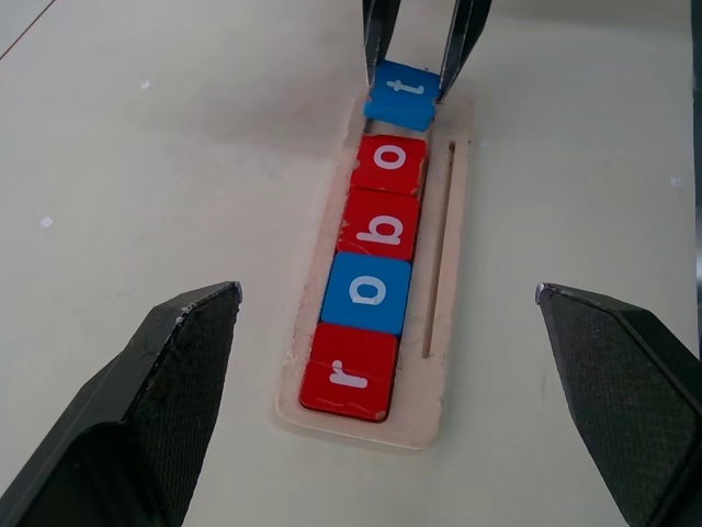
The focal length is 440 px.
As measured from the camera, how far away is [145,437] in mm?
60

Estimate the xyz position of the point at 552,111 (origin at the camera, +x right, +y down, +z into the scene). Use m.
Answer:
(0.102, -0.078, 0.217)

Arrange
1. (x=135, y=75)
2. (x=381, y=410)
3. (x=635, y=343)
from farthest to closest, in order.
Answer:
(x=135, y=75)
(x=381, y=410)
(x=635, y=343)

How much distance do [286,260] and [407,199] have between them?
2.29 inches

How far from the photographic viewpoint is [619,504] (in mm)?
72

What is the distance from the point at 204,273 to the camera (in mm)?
186

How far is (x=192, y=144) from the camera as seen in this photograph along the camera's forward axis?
21.8cm

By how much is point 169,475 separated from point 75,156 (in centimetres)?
20.6

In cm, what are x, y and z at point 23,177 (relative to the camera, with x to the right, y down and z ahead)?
(-16.1, -4.4, 21.2)

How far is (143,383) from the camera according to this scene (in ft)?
0.202

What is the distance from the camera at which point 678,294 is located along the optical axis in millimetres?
172

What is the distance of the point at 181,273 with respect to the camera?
0.613ft

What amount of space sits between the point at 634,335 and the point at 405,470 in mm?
102

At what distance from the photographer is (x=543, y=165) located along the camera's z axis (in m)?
0.203

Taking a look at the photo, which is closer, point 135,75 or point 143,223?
point 143,223

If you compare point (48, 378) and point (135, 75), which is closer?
point (48, 378)

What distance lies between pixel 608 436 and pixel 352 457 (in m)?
0.095

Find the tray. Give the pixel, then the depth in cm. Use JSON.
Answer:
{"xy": [422, 411], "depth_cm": 15.3}
